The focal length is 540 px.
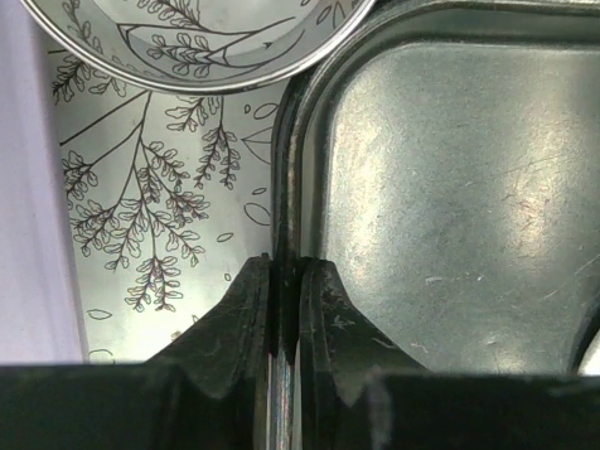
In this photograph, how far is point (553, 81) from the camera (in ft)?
0.464

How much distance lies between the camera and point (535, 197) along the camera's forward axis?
0.512 ft

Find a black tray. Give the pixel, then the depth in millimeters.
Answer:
[469,148], 147 millimeters

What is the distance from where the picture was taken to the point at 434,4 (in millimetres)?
106

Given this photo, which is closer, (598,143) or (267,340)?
(267,340)

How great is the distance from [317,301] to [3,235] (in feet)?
0.278

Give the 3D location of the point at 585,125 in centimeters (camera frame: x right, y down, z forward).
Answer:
(7.9, -2.8, 14.8)

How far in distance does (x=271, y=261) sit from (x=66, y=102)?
0.206ft

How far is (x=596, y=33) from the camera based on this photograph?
136mm

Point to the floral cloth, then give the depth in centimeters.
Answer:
[143, 212], 14.3 centimeters

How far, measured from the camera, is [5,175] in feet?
0.427

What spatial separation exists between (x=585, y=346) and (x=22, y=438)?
189mm

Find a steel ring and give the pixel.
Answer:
(193, 72)

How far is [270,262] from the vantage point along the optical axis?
13.4cm

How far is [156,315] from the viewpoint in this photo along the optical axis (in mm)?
156

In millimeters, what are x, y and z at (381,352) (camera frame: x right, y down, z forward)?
(12, 19, 84)

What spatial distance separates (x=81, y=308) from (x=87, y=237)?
2.2 cm

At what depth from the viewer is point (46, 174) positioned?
0.131 meters

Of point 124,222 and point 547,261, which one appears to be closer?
point 124,222
